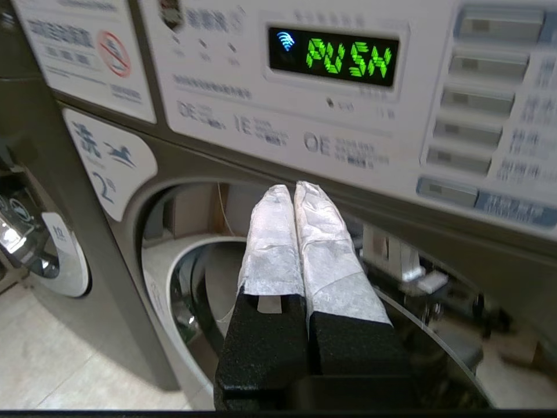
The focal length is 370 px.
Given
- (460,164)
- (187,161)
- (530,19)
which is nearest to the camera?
(530,19)

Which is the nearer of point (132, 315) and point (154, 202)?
point (154, 202)

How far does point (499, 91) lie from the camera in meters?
0.181

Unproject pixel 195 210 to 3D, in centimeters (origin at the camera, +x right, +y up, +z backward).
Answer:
(-8.5, -0.2, -37.7)

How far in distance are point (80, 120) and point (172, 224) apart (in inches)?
5.79

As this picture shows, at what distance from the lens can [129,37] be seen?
271 millimetres

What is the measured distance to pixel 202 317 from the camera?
1.879 ft

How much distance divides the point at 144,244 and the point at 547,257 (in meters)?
0.423

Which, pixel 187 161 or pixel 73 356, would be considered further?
pixel 73 356

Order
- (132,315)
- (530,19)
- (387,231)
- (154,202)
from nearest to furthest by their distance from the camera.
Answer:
1. (530,19)
2. (387,231)
3. (154,202)
4. (132,315)

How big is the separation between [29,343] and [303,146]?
1.292 m

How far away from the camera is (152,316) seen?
62.1cm

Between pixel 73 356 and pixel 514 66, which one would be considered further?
pixel 73 356

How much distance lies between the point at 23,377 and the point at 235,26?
4.115 ft

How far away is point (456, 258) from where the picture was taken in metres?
0.244

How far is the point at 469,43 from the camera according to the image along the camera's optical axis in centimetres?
17.6

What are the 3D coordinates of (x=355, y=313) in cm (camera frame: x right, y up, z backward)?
(1.6, -2.2, -8.0)

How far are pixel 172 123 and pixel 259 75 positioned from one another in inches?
3.98

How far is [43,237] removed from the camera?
0.702 meters

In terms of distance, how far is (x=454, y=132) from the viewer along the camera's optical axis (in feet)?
0.659

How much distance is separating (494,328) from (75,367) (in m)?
1.172

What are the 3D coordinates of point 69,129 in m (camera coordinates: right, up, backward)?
(-0.247, 0.094, -0.428)

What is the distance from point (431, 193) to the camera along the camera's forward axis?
0.225m
